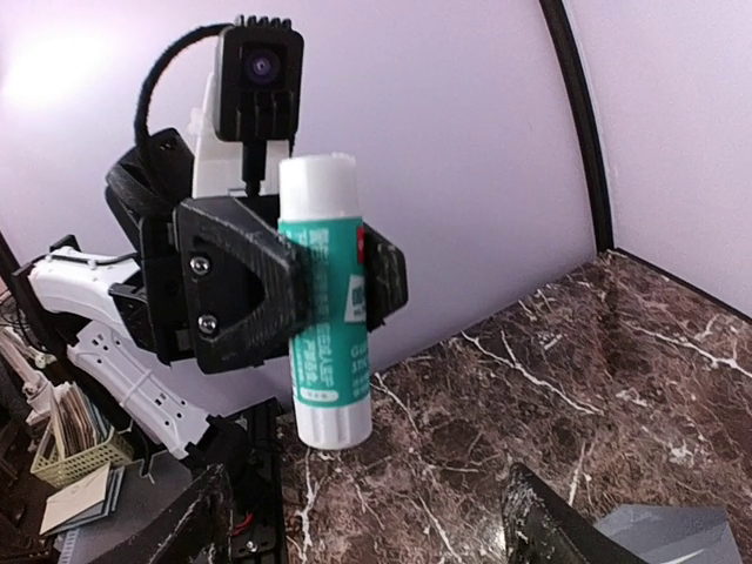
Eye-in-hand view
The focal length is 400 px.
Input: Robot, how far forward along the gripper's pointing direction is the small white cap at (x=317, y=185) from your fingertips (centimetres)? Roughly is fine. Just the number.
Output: 4
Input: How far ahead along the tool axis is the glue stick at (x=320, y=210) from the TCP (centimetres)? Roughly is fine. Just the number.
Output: 4
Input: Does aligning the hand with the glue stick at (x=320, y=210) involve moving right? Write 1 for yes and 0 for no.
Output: 0
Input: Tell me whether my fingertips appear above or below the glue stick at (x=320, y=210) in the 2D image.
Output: below
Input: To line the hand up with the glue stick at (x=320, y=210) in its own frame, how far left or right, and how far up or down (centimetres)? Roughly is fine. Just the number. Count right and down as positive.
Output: (-1, -6)
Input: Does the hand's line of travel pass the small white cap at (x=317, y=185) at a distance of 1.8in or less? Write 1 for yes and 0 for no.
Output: 0
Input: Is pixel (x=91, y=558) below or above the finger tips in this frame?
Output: below
